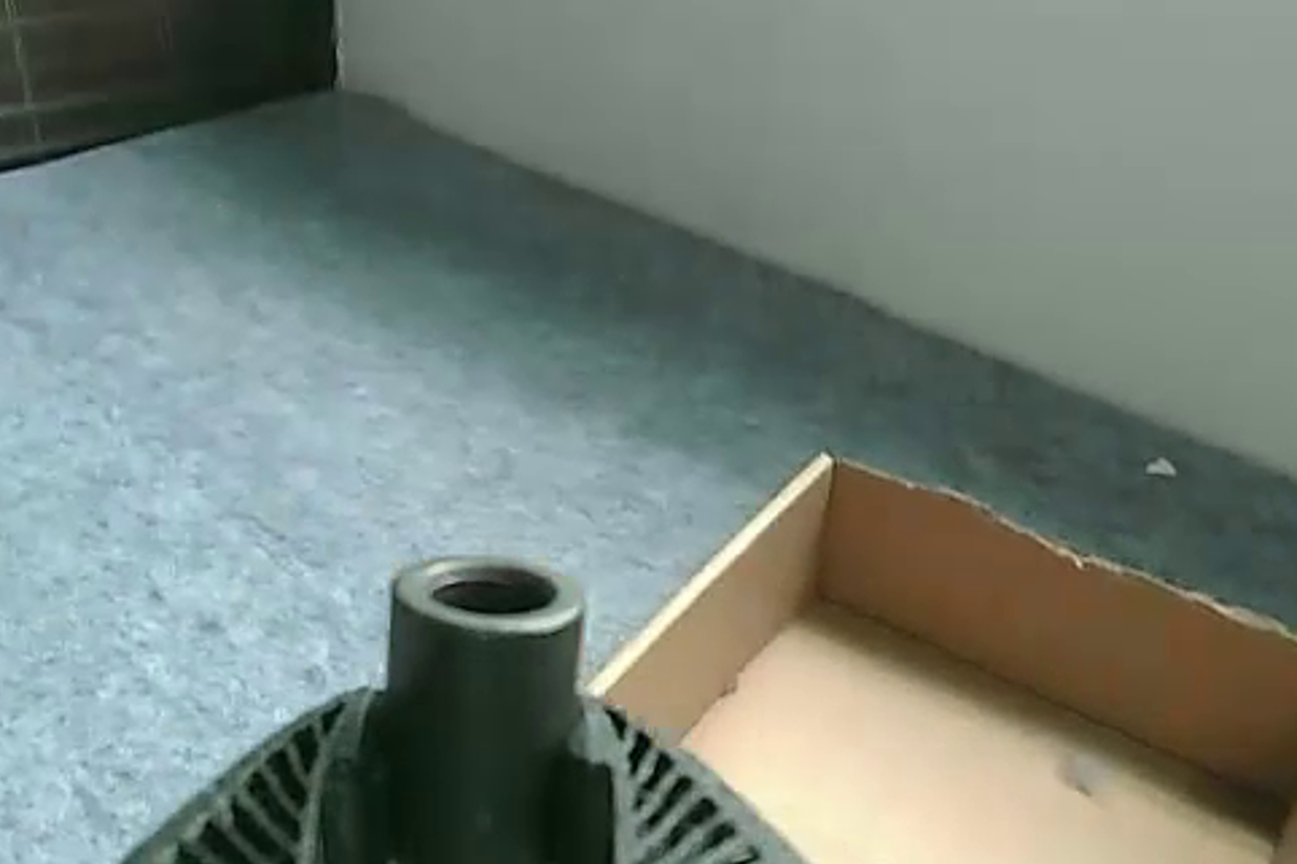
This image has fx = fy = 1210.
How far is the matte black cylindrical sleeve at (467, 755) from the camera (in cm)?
11.8
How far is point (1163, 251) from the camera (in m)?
0.450
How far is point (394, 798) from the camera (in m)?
0.117
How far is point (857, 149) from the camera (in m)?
0.525
